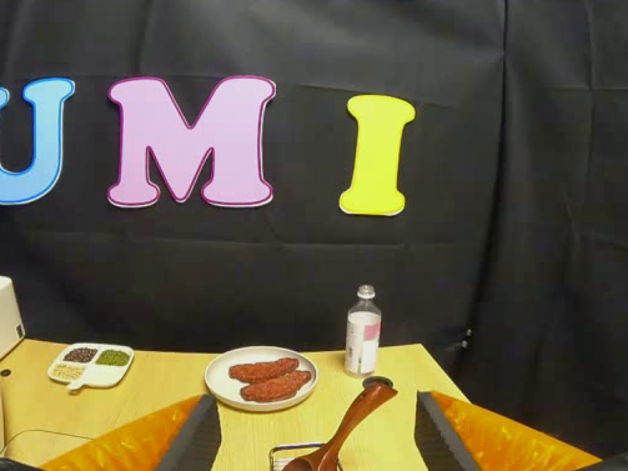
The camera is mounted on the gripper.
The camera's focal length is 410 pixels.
Measured from the camera, the wooden spoon @ (338, 444) is 36.9 centimeters away.
Taking depth into account, the wooden spoon @ (338, 444) and point (15, 369) are 66.7 centimeters apart.
Point (342, 430) and point (146, 94) differ in depth, and the closer of them is point (342, 430).
From the look of it, point (360, 69) is 84.1 centimeters from the camera.
The estimated distance from point (342, 430) to point (146, 94) is 76.6 centimeters.
The distance from the camera to point (15, 369) is 59.4 centimeters.
Point (83, 96) is more remote from the camera than point (74, 422) by 20.9 centimeters.
